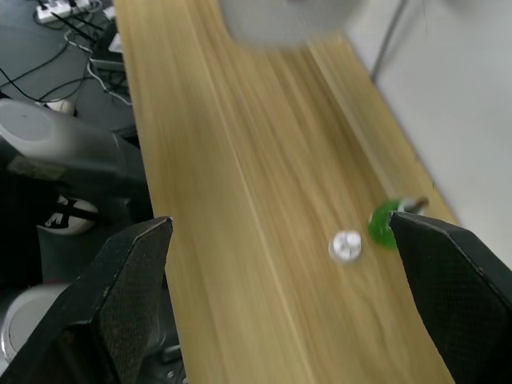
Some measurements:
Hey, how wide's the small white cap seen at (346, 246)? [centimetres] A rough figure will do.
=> Roughly 3 centimetres
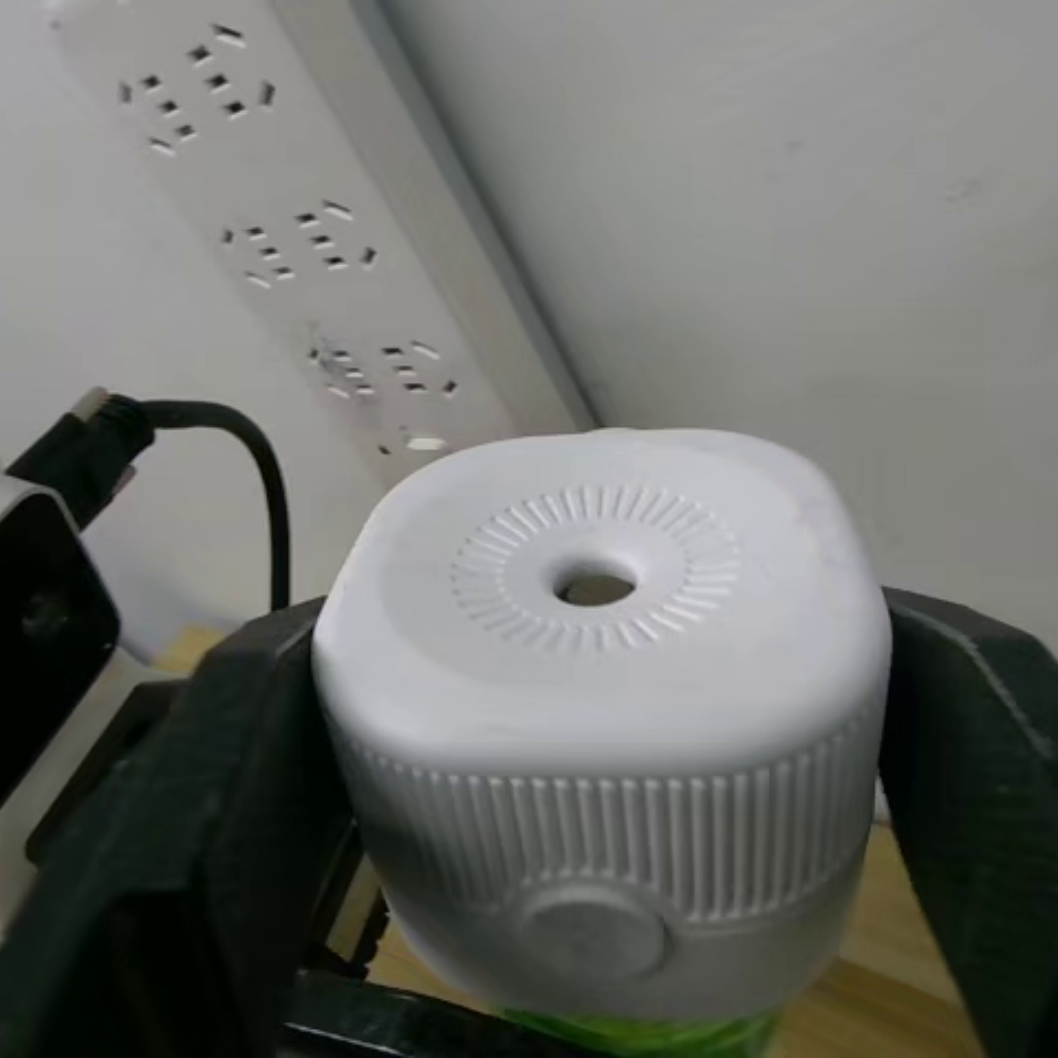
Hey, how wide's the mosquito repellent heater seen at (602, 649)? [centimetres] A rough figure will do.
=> Roughly 5 centimetres
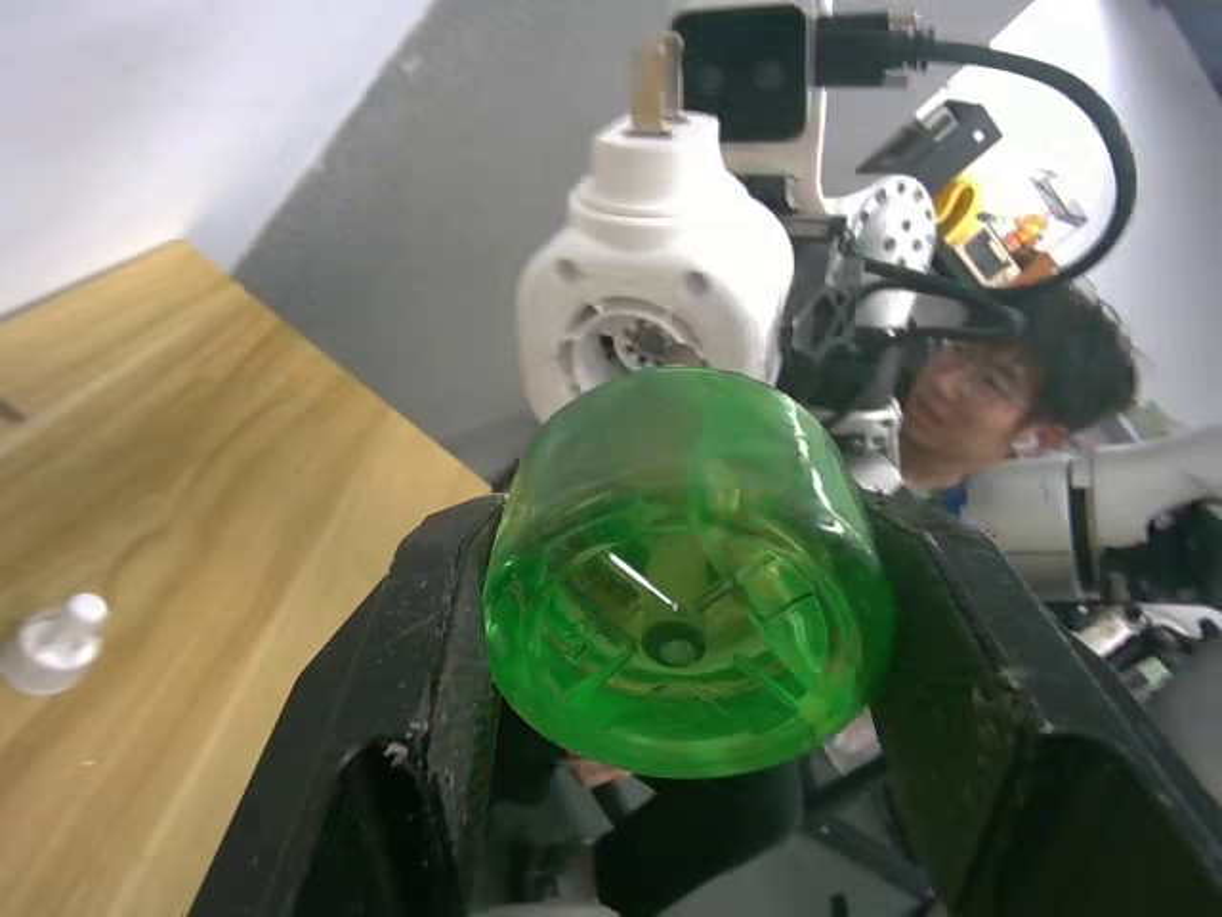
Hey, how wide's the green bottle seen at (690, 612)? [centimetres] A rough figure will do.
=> Roughly 4 centimetres
